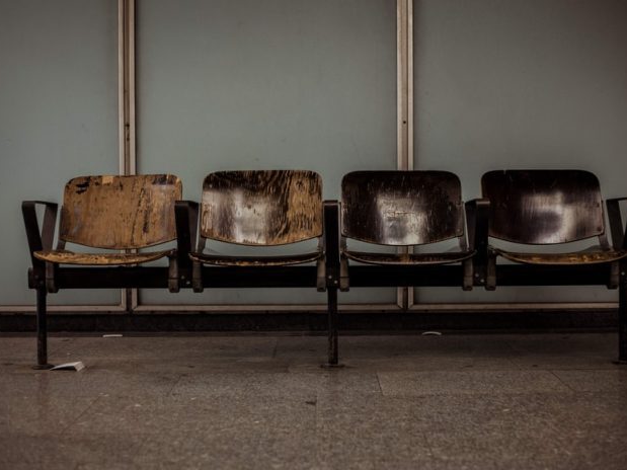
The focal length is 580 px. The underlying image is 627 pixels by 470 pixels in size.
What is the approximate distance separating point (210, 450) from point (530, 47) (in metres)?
3.11

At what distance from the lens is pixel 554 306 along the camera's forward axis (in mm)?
3603

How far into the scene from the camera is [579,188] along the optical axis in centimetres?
303

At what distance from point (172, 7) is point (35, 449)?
281cm

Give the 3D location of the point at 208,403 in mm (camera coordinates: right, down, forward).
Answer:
(-391, 627, 2170)

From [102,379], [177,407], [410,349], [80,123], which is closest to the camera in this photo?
[177,407]

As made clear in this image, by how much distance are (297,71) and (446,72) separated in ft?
3.06

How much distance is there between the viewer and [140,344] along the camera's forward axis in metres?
3.33

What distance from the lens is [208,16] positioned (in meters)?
3.64

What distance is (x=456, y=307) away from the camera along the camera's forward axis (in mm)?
3608

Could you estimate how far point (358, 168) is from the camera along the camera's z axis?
11.9 feet

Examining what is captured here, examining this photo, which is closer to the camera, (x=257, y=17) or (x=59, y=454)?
(x=59, y=454)

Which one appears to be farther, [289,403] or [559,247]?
[559,247]

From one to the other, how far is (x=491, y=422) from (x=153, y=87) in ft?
9.29

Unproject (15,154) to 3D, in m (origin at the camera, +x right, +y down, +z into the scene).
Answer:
(-1.87, -0.51, 3.70)

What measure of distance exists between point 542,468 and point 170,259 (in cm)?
179

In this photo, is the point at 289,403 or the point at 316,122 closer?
the point at 289,403

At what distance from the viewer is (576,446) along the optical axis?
1683 mm

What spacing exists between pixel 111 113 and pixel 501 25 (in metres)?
2.51

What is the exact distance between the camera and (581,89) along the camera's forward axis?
361 centimetres

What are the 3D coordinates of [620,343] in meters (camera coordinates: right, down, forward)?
(1.49, 0.53, 2.77)

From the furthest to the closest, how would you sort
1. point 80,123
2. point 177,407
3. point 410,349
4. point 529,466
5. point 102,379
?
point 80,123 > point 410,349 > point 102,379 > point 177,407 > point 529,466

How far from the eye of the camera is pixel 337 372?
2644mm
